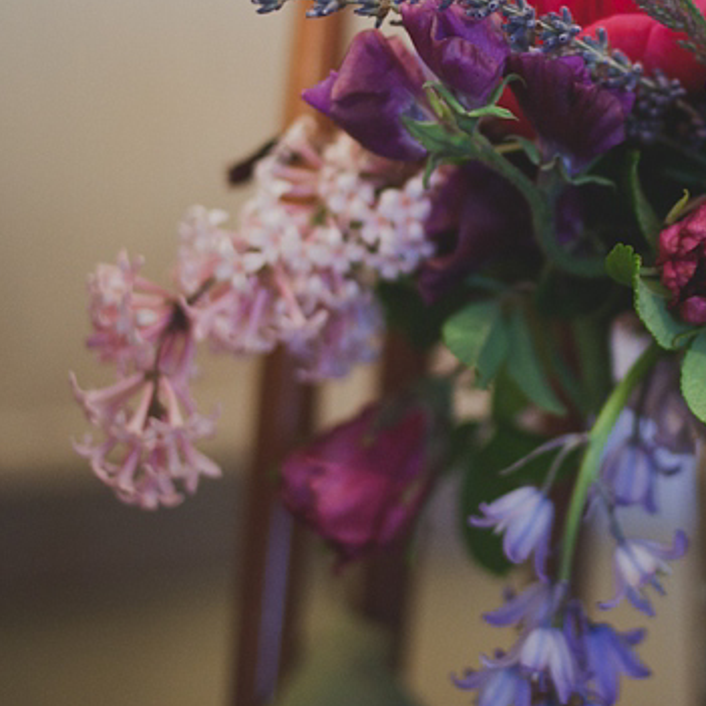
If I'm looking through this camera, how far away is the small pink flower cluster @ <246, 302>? 534 mm
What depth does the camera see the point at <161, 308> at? 537 mm
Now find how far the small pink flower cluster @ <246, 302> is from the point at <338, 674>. 273 mm
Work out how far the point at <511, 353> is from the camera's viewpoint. 546 mm
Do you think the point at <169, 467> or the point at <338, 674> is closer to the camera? the point at <169, 467>
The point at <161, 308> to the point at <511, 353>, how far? 104 mm
